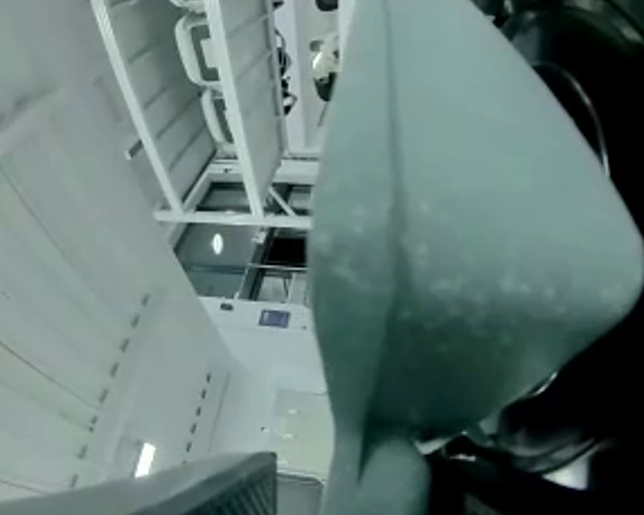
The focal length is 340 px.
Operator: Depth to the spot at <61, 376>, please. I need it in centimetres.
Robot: About 196.9 centimetres from the camera.
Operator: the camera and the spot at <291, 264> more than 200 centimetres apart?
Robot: yes
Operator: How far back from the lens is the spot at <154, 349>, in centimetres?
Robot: Close to 301.9 centimetres.
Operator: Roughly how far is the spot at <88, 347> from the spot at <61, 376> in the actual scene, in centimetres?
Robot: ~31.8 centimetres
